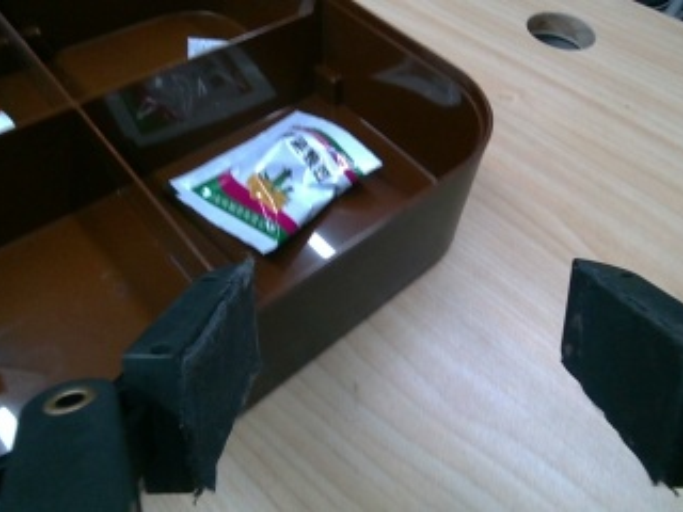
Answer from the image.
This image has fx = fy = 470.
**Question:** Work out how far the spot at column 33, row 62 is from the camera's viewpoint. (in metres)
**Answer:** The distance between the lens and the spot at column 33, row 62 is 0.216 m.

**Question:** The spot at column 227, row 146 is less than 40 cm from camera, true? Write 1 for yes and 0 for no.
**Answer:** 1

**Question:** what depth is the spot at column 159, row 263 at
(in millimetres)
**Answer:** The spot at column 159, row 263 sits 205 mm from the camera.

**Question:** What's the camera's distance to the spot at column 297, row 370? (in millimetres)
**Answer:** Measured from the camera, the spot at column 297, row 370 is 179 mm away.

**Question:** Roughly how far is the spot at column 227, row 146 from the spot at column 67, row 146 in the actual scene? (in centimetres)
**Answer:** As the crow flies, the spot at column 227, row 146 to the spot at column 67, row 146 is 7.2 cm.

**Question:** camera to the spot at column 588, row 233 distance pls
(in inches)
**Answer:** Relative to the camera, the spot at column 588, row 233 sits at a depth of 8.7 in.

